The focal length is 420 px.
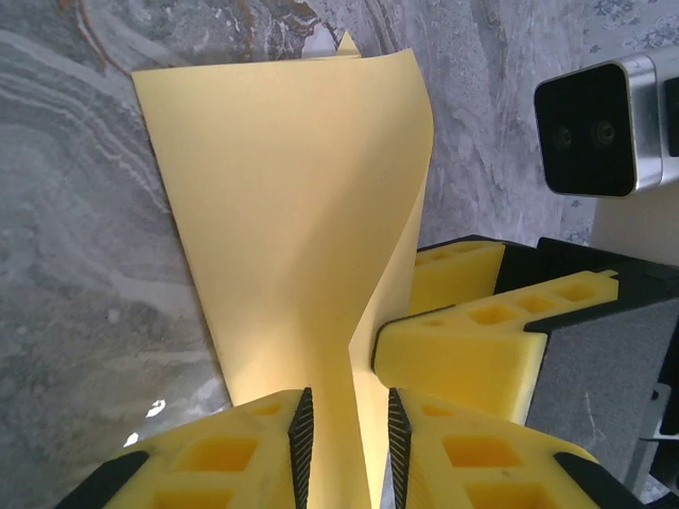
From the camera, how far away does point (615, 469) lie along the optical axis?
0.102 m

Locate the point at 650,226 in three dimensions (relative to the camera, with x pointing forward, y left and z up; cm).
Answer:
(13.4, -9.9, 0.9)

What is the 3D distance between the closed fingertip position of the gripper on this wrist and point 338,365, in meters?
0.023

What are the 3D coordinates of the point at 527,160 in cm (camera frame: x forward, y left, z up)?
(37.1, -16.4, 8.5)

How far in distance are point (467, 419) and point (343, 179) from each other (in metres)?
0.074

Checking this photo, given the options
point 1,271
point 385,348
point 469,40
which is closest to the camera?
point 1,271

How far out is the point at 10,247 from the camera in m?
0.065

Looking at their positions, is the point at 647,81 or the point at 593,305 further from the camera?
the point at 647,81

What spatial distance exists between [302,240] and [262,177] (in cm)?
2.1

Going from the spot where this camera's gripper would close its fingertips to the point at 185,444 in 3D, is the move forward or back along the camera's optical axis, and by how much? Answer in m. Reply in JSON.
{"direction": "back", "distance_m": 0.028}

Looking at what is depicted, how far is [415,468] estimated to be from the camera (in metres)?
0.062

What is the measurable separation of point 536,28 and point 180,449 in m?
0.398

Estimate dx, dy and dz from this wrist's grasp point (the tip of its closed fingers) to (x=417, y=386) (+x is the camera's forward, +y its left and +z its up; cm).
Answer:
(1.1, -1.7, 0.2)

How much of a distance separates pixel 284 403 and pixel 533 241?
1.391 feet

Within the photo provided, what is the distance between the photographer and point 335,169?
4.75 inches

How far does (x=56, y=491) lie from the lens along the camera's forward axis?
0.075 metres

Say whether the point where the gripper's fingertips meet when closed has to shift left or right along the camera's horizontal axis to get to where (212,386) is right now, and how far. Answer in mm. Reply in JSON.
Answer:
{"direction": "left", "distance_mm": 34}

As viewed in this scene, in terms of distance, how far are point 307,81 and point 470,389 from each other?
0.290 feet

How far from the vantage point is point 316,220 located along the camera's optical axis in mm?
117

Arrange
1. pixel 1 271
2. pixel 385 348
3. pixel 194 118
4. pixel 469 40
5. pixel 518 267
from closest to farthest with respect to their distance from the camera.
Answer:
1. pixel 1 271
2. pixel 194 118
3. pixel 385 348
4. pixel 518 267
5. pixel 469 40

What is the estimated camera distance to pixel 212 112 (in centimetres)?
9.1

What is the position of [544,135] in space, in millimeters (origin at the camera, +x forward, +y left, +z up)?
(153, -74, 44)

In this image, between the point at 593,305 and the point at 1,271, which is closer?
the point at 1,271

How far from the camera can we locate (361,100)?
0.414 ft

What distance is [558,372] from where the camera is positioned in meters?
0.092

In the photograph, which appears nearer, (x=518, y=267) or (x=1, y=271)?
(x=1, y=271)
